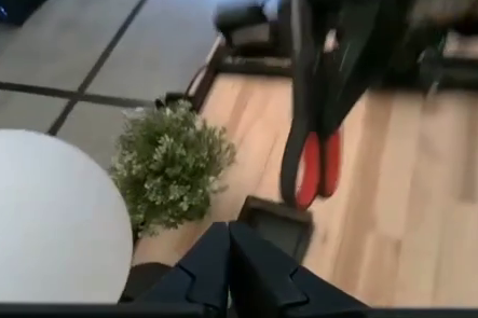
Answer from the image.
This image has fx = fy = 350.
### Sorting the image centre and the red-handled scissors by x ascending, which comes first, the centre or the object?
The centre

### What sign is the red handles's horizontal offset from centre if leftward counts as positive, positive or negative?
Negative

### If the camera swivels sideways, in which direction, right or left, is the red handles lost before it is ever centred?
Left

